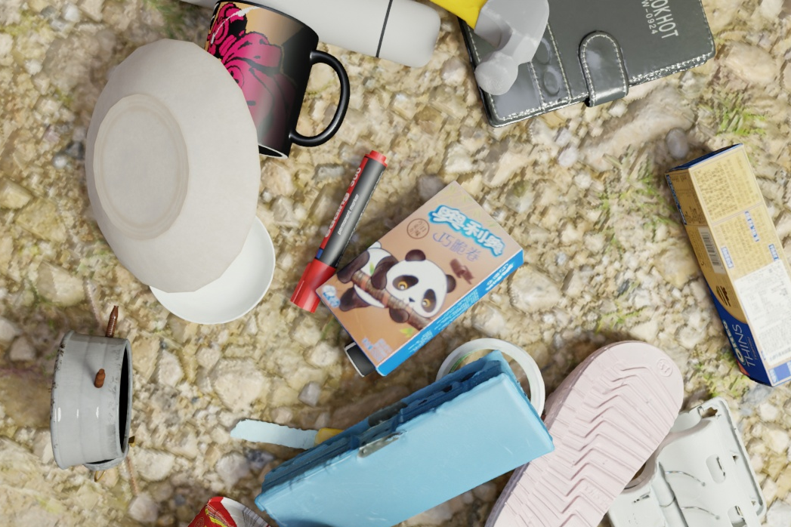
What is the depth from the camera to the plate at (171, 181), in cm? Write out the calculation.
Edge pixels: (168, 39), (168, 292)
Real size across the line of sight ≈ 18.8 cm
Size in the image = 292 - 39 = 253 px
Focal length ≈ 690 px
Distance = focal length × real size / size in the image = 690 × 18.8 / 253 = 51.3 cm
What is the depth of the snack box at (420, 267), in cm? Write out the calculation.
Edge pixels: (346, 351), (501, 226)
Real size across the line of sight ≈ 16.4 cm
Size in the image = √((501 - 346)² + (351 - 226)²) = 199 px
Distance = focal length × real size / size in the image = 690 × 16.4 / 199 = 56.9 cm
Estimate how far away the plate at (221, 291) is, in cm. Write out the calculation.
Edge pixels: (163, 307), (270, 235)
Real size across the line of sight ≈ 10.6 cm
Size in the image = √((270 - 163)² + (307 - 235)²) = 129 px
Distance = focal length × real size / size in the image = 690 × 10.6 / 129 = 56.7 cm
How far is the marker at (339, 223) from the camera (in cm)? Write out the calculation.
Edge pixels: (378, 152), (300, 308)
Real size across the line of sight ≈ 14.8 cm
Size in the image = √((378 - 300)² + (308 - 152)²) = 174 px
Distance = focal length × real size / size in the image = 690 × 14.8 / 174 = 58.7 cm
